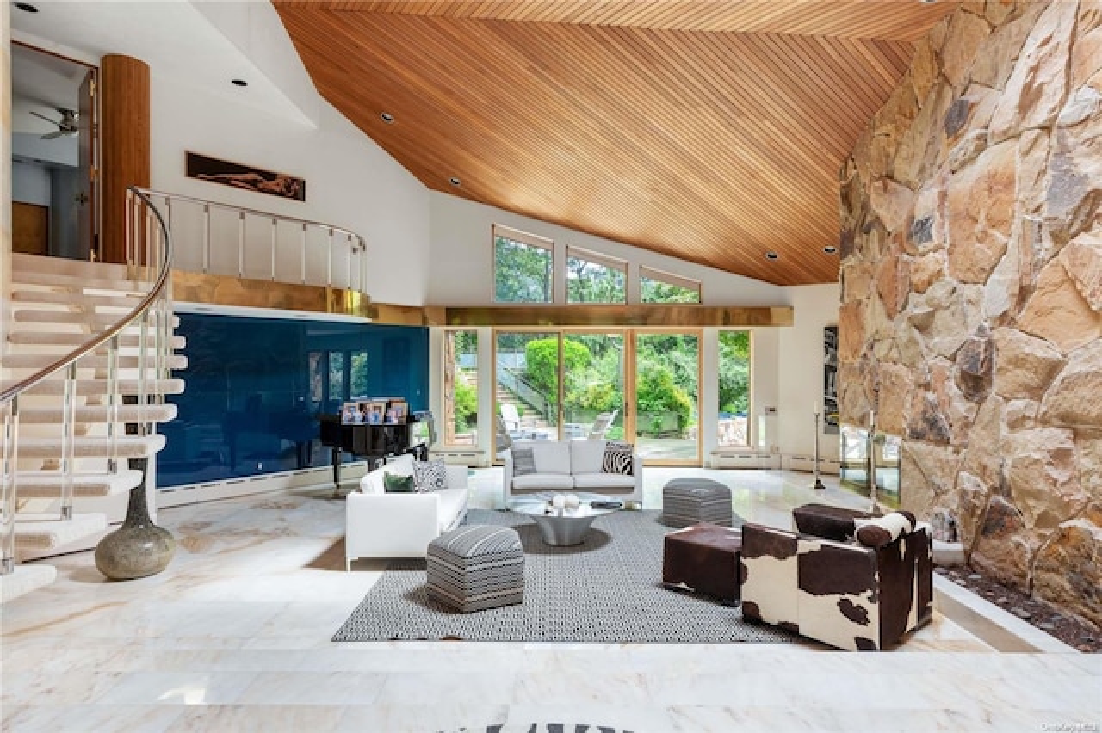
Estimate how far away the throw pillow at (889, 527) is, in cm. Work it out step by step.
Edges: (853, 536), (917, 523)
Physical size ~ 39.5 cm
Size in the image = sqrt((917 - 853)**2 + (536 - 523)**2) = 65 px
Focal length ~ 630 px
Distance = focal length * physical size / size in the image = 630 * 39.5 / 65 = 382.8 cm
